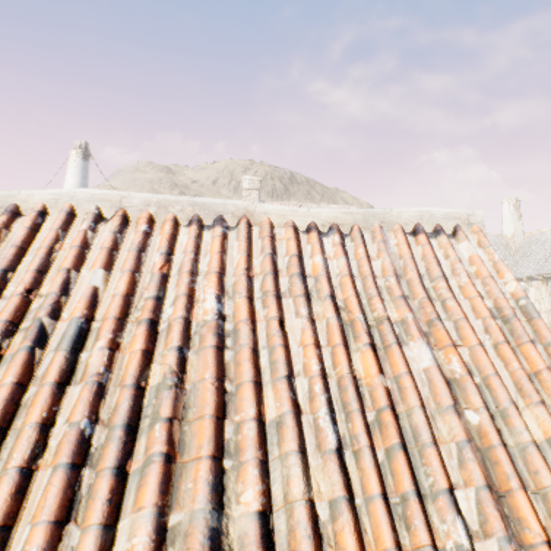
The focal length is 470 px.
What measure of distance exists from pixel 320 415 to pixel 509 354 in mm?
1298

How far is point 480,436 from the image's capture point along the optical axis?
252 cm

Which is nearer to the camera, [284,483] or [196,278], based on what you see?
[284,483]

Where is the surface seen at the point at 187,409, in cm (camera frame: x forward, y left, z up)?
(255, 42, -66)

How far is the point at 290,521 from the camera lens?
7.09 ft

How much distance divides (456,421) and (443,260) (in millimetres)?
1495

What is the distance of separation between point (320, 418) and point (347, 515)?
0.47 m

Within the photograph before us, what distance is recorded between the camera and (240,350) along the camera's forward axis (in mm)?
2826

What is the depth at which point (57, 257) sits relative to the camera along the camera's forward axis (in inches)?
132

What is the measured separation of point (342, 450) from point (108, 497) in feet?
3.41

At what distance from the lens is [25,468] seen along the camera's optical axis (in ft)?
7.44

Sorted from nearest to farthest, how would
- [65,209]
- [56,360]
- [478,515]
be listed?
[478,515]
[56,360]
[65,209]

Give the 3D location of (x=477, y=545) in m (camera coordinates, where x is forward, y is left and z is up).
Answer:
(2.12, -0.89, -1.16)

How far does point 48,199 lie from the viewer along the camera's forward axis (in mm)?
3720

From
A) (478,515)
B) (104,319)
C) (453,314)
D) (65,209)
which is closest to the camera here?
(478,515)

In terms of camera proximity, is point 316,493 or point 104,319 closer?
point 316,493

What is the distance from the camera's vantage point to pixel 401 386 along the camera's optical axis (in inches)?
106

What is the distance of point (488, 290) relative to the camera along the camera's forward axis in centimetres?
337

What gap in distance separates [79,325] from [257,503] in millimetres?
1418

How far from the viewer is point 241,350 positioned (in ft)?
9.25

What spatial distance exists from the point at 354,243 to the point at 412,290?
65 centimetres

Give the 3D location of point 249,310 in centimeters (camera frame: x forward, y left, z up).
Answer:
(305, 15, -21)
